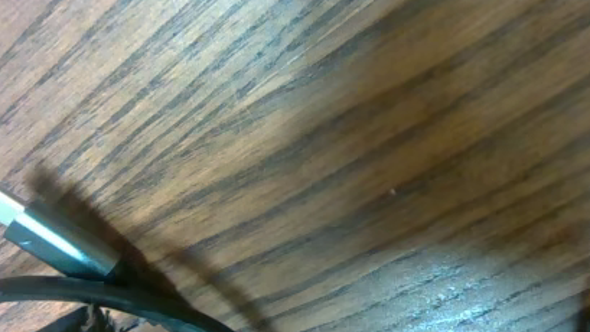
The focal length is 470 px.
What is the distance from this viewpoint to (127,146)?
0.10 metres

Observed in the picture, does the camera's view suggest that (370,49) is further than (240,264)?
No

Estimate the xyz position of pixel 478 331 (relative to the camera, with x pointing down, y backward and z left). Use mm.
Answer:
(35, -95, -39)

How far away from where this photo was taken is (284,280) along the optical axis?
0.10m

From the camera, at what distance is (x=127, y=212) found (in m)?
0.11

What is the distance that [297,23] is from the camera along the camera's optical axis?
8.4 centimetres

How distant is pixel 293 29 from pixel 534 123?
0.153 feet

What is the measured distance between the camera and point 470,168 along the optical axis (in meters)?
0.09

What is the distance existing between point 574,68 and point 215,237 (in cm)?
7.7

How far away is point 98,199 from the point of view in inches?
4.20

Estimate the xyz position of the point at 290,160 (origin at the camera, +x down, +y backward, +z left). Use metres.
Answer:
(-0.001, -0.093, 0.001)

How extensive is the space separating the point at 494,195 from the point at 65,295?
9.1cm

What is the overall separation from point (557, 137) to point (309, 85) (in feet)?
0.15

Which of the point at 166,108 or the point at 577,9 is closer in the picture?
the point at 577,9

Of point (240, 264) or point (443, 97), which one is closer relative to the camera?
point (443, 97)

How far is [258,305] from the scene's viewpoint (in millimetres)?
106

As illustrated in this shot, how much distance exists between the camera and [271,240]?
3.92 inches

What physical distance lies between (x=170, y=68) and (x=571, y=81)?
73 millimetres

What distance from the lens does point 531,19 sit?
74mm

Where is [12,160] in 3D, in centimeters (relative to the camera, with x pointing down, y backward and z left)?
(-0.1, -10.9, 6.0)

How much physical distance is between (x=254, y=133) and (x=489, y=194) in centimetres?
4.7
